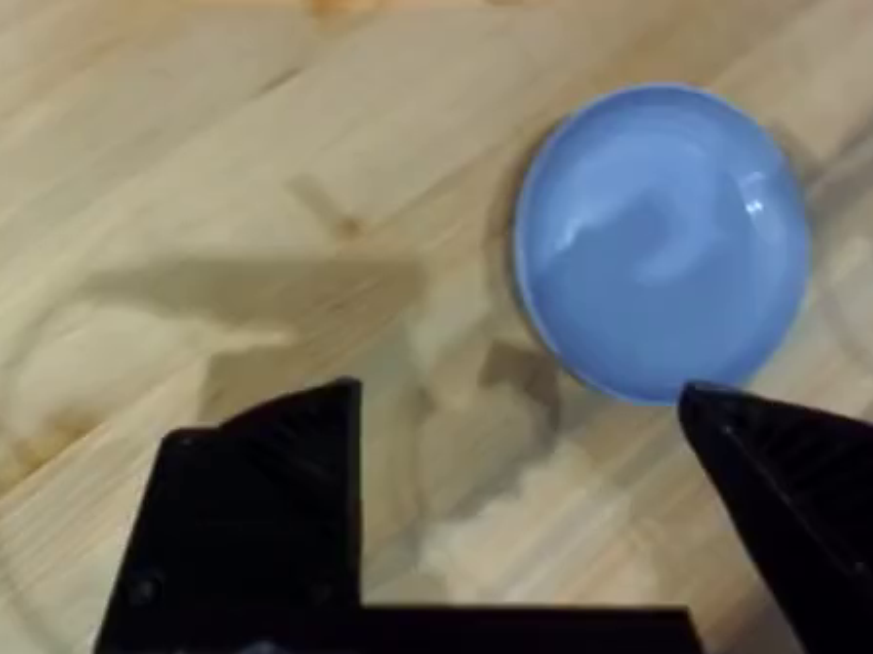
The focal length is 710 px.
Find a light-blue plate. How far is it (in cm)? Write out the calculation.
Position in the image: (661, 252)
Opposite edges: (660, 84), (660, 403)
Span in pixels = 403 − 84 = 319 px
Real span ≈ 17.6 cm
Distance = focal length × real span ÷ span in pixels = 710 × 17.6 ÷ 319 = 39.2 cm
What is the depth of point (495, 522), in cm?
39.3
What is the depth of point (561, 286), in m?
0.40
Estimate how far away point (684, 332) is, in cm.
41.3
